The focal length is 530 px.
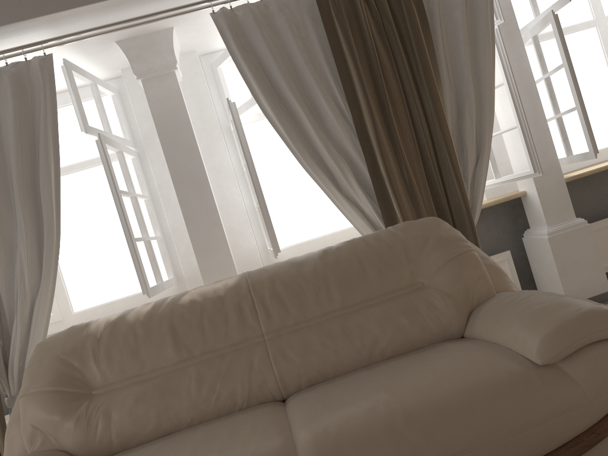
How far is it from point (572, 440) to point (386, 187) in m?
1.54

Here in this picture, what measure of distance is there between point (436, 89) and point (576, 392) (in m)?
1.76

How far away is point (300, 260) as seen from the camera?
2137 mm

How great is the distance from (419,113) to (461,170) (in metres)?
0.37

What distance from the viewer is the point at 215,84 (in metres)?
3.55

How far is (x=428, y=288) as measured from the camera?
1994mm

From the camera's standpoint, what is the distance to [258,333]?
76.5 inches

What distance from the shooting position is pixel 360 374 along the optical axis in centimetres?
180

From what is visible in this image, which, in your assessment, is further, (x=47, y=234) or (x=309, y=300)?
(x=47, y=234)

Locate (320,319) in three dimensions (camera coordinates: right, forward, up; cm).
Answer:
(6, 196, -34)

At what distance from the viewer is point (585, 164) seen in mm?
3834

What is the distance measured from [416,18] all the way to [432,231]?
1.28 m

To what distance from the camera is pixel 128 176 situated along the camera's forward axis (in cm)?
312

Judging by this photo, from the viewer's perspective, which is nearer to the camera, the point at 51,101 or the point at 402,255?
the point at 402,255

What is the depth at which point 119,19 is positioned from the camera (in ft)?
8.90

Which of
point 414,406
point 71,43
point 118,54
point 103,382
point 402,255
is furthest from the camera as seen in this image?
point 118,54

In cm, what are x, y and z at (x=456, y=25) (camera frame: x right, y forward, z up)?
(83, 286, 110)

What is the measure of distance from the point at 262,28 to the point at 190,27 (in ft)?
1.85

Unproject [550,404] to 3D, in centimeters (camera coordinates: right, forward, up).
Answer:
(66, 141, -47)

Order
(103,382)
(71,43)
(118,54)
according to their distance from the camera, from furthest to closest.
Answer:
(118,54) > (71,43) > (103,382)

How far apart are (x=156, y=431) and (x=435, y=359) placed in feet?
3.21

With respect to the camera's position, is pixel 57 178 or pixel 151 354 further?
pixel 57 178

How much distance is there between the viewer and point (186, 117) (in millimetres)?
3049
